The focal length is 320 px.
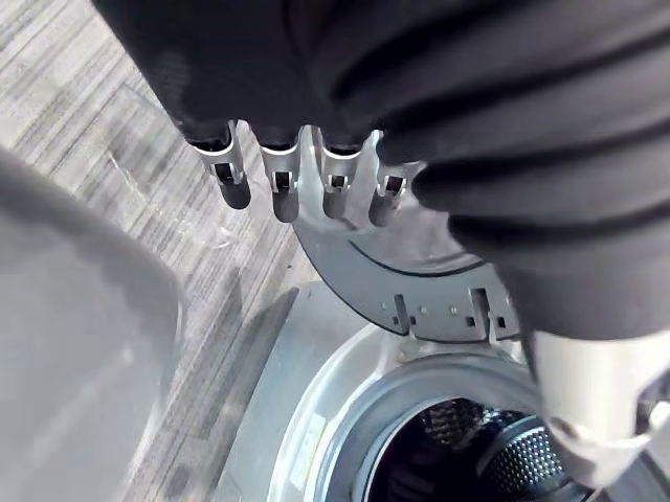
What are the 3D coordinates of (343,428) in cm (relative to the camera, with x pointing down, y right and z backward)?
(21.9, 0.1, -41.7)

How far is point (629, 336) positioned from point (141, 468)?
66.6 cm

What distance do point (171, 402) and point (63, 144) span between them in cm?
44.1

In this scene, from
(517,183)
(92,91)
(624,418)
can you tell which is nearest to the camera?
(517,183)

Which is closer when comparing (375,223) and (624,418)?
(624,418)

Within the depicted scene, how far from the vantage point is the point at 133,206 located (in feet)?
1.735

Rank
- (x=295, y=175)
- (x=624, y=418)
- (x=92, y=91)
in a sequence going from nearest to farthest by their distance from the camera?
(x=624, y=418)
(x=295, y=175)
(x=92, y=91)

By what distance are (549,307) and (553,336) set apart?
0.013 meters

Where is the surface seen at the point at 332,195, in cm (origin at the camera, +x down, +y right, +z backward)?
(-3.4, -0.5, -16.2)

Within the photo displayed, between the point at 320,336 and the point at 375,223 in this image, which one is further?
the point at 320,336

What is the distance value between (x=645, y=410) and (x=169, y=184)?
25.15 inches

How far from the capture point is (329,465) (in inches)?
16.06

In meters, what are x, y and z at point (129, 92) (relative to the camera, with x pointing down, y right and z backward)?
(-0.286, -0.361, -0.539)

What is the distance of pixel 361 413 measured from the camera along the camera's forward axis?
409 millimetres

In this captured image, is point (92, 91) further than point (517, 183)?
Yes

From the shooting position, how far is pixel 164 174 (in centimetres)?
55.9

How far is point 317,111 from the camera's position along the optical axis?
0.075m

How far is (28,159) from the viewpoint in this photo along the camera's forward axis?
462mm

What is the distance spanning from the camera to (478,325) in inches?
12.22

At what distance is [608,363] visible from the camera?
0.076 metres

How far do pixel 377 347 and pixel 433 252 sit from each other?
0.585ft

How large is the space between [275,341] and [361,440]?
0.293 m

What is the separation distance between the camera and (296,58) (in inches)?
2.46
